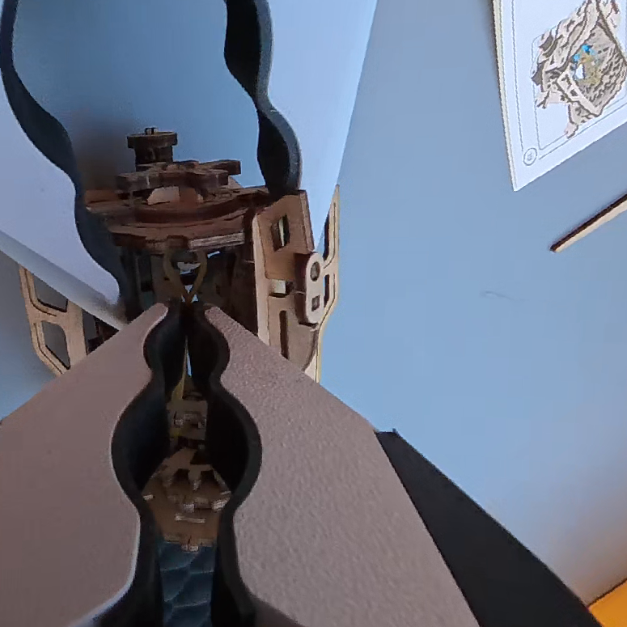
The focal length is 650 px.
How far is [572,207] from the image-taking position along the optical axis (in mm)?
294

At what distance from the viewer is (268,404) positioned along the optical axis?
101 mm

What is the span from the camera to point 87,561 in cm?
7.0

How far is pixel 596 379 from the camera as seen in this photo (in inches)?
13.66

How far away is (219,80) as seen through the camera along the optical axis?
0.194m

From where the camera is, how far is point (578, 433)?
1.166 feet

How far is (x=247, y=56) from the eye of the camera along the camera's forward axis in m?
0.110

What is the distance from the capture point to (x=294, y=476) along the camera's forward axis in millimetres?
87
